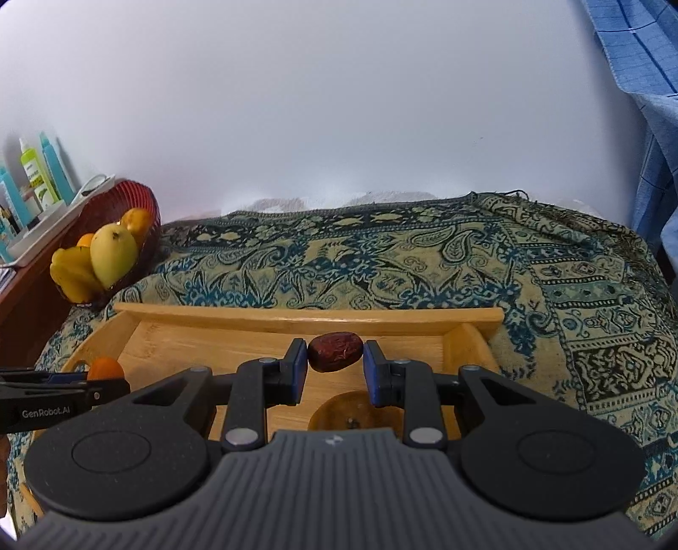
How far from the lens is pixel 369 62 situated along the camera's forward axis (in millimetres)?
363

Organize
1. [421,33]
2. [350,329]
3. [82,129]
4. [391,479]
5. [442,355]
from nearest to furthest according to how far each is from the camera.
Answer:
[391,479]
[442,355]
[350,329]
[421,33]
[82,129]

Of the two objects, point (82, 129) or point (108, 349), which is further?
point (82, 129)

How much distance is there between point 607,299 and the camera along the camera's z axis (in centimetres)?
21.0

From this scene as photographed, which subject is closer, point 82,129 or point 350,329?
point 350,329

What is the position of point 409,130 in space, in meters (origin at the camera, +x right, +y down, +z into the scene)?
(0.106, -0.199, 0.415)

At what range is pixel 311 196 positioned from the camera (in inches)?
20.03

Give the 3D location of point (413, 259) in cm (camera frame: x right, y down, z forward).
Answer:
(7.7, -1.0, 30.5)

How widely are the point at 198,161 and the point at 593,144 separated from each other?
0.67 meters

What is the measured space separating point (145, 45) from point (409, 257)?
557 mm

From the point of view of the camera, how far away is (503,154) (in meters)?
0.40

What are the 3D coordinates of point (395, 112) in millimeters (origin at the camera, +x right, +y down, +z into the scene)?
(85, -222, 402)

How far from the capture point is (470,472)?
0.04 meters

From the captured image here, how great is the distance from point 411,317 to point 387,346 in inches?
1.04

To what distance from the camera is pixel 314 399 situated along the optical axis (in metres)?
0.20

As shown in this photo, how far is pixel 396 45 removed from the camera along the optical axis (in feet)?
1.11

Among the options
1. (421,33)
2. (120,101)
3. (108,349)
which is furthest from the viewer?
(120,101)

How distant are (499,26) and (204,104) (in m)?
0.47

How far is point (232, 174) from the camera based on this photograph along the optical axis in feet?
1.69

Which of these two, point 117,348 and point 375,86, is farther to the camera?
point 375,86

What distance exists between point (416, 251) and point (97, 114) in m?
0.68

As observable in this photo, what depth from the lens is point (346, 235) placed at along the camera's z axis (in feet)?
1.21

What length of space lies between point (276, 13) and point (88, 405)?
49.1 centimetres
